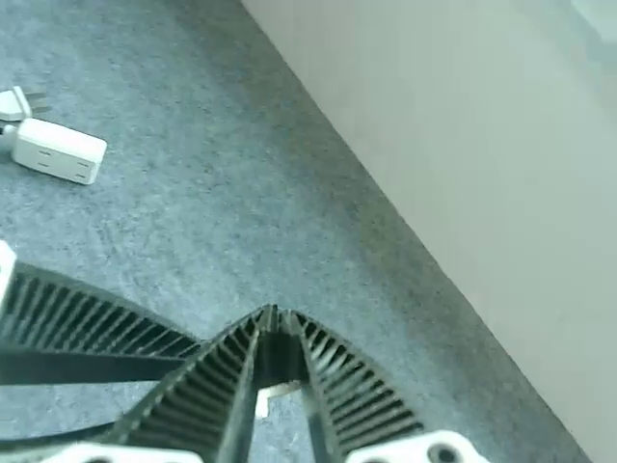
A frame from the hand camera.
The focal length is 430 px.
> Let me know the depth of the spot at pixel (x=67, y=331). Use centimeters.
Approximately 10.2 cm.
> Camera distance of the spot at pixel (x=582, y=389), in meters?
Roughly 0.416 m.
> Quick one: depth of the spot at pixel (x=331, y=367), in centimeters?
It's 9.2 cm away.
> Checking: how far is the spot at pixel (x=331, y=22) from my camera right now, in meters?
I'd say 0.464 m.
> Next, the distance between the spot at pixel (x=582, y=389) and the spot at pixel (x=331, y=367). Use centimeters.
I get 42.5 cm.
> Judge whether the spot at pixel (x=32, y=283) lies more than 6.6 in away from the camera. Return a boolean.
false
